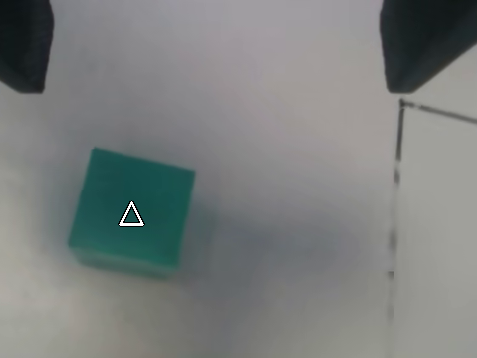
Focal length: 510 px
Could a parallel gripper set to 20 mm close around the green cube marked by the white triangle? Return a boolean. False
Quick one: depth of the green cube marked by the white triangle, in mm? About 190 mm.
